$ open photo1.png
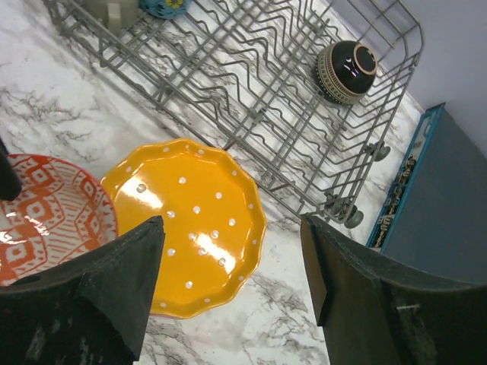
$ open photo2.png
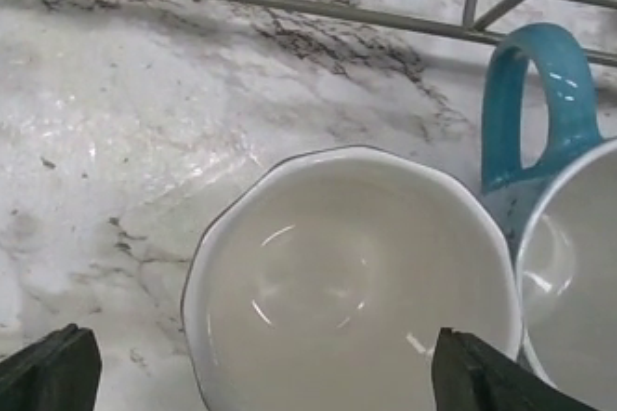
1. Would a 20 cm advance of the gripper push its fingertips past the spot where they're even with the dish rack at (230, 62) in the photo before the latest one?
No
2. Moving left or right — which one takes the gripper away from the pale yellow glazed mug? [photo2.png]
Left
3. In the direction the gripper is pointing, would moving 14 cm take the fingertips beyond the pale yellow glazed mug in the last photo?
Yes
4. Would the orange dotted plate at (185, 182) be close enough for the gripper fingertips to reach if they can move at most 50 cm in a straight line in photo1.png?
Yes
